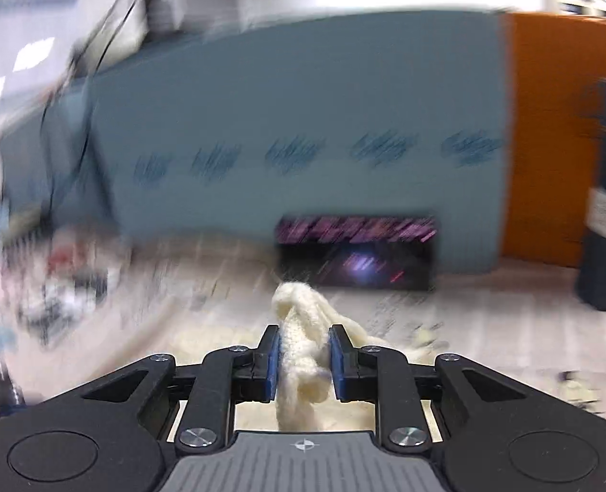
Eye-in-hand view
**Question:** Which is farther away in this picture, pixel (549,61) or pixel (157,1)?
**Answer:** pixel (157,1)

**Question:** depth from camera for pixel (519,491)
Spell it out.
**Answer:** four centimetres

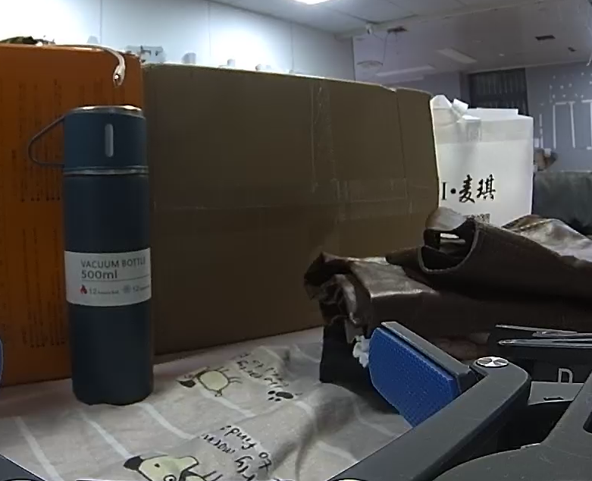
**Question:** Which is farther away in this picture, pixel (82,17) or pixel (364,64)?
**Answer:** pixel (364,64)

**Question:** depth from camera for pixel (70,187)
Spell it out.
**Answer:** thirty-nine centimetres

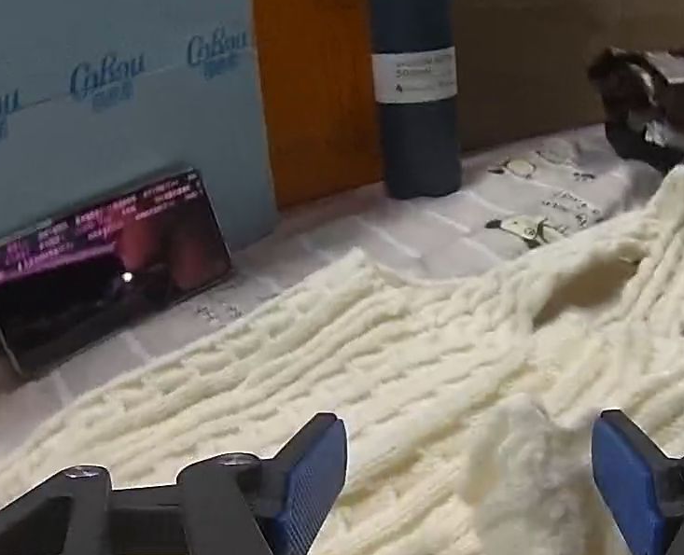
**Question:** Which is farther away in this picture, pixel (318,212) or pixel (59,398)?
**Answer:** pixel (318,212)

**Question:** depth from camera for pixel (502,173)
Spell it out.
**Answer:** fifty-six centimetres

